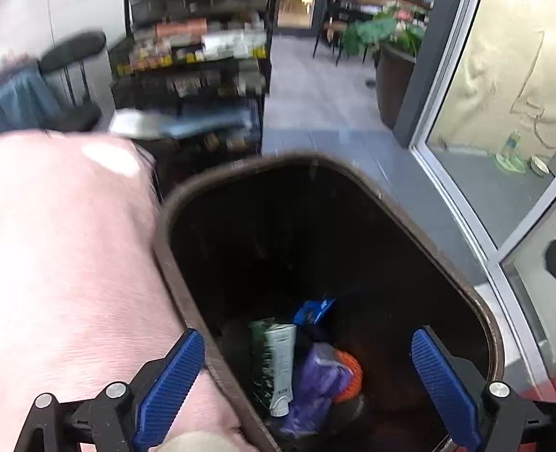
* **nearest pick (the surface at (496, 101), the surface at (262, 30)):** the surface at (262, 30)
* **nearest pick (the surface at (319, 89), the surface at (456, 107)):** the surface at (456, 107)
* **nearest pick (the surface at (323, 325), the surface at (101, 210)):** the surface at (101, 210)
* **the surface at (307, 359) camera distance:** 15 in
